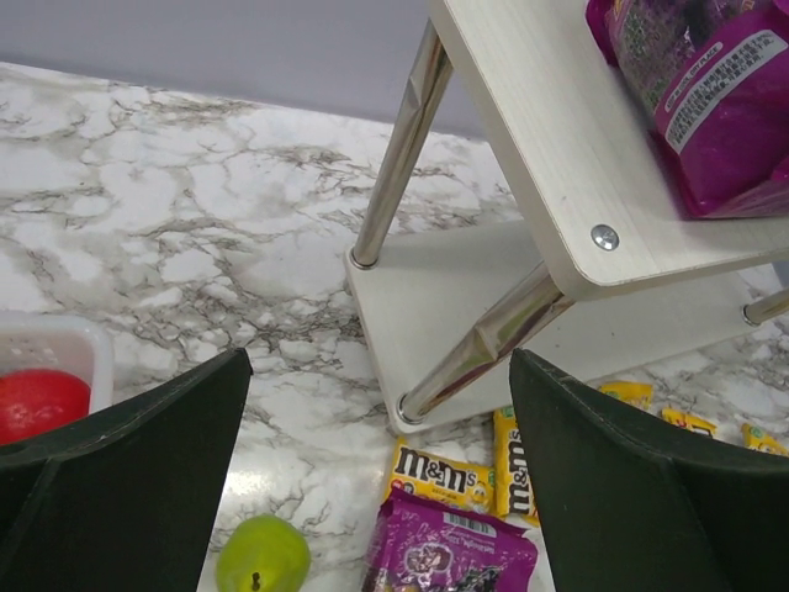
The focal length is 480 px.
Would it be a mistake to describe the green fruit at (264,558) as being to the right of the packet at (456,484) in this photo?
yes
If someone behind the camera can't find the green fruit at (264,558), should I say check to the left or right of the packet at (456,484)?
left
